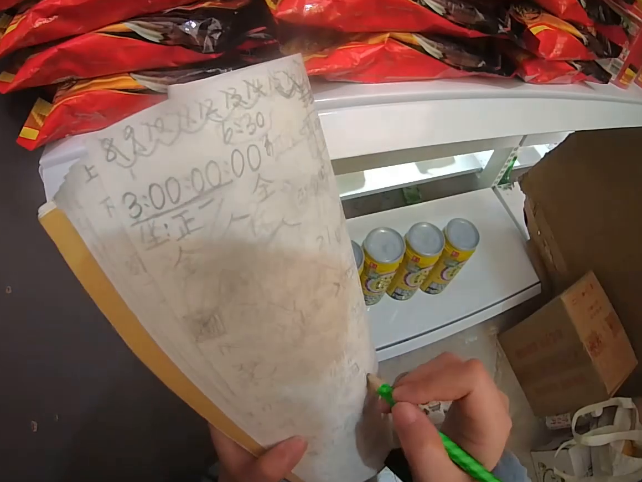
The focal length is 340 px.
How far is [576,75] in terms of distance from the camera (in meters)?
0.234

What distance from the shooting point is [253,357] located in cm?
12.8

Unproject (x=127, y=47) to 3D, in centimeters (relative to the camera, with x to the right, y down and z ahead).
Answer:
(-10.2, -10.0, 13.6)

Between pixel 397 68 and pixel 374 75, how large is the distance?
16 mm

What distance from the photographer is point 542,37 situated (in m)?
0.174

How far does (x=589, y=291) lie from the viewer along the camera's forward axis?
58.5 cm

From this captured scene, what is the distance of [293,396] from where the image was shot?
147mm

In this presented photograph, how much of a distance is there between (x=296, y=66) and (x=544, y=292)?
37.76 inches

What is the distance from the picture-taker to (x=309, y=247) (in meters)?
0.123

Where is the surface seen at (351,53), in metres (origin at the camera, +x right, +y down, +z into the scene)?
(0.019, -0.108, 0.176)

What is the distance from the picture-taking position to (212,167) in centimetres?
9.3

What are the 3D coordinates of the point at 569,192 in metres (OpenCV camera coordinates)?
(0.612, -0.101, 0.664)

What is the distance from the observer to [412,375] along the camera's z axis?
0.163 m

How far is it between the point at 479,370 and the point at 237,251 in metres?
0.121

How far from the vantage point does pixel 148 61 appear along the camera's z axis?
14.8 centimetres
